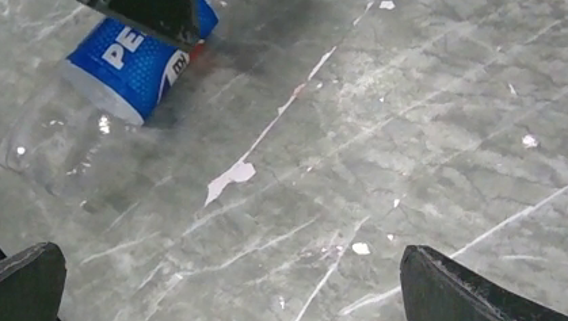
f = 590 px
> depth of the spot at (117, 276)
Reply in plain English.
The spot at (117, 276) lies at roughly 32.2 cm from the camera.
> Give me the range from the camera to the spot at (265, 117). Reply in plain English.
In camera coordinates, the spot at (265, 117) has a depth of 33.4 cm.
> The spot at (545, 253) — depth? Reply in plain English.
The photo places the spot at (545, 253) at a depth of 26.4 cm.
> What is the distance between the camera and the spot at (110, 317)? Reply in plain English.
From the viewpoint of this photo, the spot at (110, 317) is 31.3 cm away.
> What is the distance between the camera and the spot at (214, 83)? Reply in plain English.
In camera coordinates, the spot at (214, 83) has a depth of 35.3 cm.
> Find the real distance, not the image one, between the spot at (110, 317) and the spot at (545, 253). Reply in plain English.
The segment joining the spot at (110, 317) and the spot at (545, 253) has a length of 22.0 cm.
> The spot at (285, 94) — depth? Reply in plain English.
The range from the camera to the spot at (285, 94) is 33.6 cm.
> How far back from the lens is the spot at (293, 174)? Reply in plain English.
Relative to the camera, the spot at (293, 174) sits at a depth of 31.5 cm.
